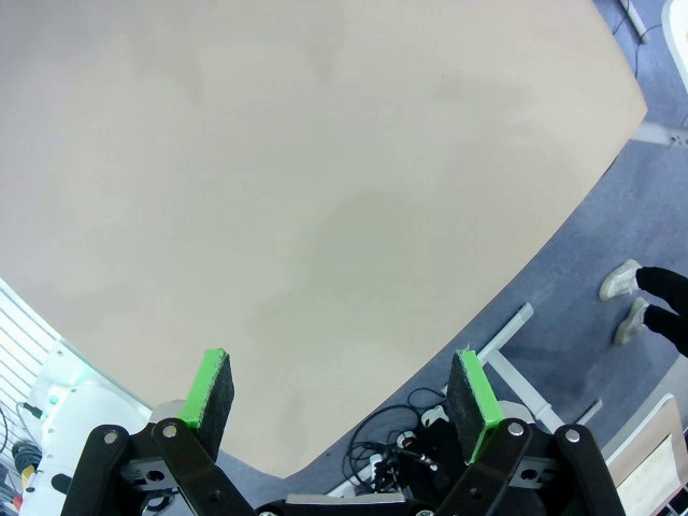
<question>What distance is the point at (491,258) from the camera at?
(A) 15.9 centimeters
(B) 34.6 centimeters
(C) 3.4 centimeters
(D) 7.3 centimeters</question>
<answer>B</answer>
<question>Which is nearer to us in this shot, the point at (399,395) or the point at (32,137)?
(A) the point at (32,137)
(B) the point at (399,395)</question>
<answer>A</answer>
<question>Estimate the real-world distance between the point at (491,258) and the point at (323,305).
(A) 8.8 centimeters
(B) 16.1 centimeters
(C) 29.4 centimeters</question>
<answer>B</answer>
